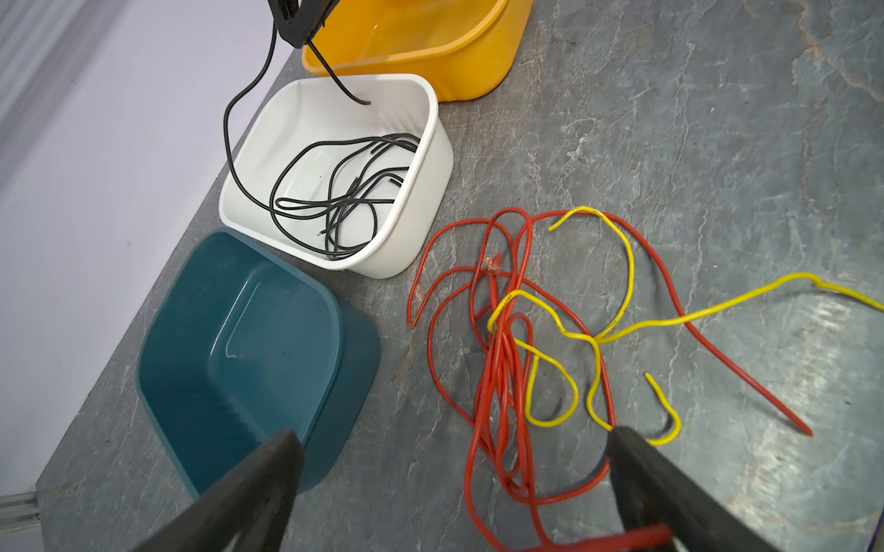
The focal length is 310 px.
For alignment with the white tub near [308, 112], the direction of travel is left.
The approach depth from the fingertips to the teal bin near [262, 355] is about 19 centimeters.
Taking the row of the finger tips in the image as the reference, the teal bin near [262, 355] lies above it.
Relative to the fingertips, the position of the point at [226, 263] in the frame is higher.
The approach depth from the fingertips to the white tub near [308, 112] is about 34 centimeters.
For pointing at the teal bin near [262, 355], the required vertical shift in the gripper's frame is down.
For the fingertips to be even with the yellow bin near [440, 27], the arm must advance 38 centimeters.
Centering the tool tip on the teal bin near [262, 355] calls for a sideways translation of 19 centimeters left.
